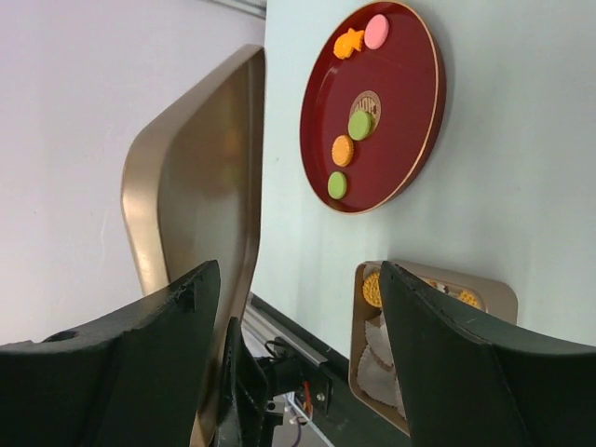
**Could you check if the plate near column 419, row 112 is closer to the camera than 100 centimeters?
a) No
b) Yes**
b

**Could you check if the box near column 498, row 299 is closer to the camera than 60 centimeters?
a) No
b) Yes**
b

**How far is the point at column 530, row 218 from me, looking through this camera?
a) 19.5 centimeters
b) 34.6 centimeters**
b

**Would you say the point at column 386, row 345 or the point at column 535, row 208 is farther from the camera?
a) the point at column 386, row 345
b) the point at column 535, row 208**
a

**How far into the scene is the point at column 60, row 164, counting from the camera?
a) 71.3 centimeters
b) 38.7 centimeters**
a

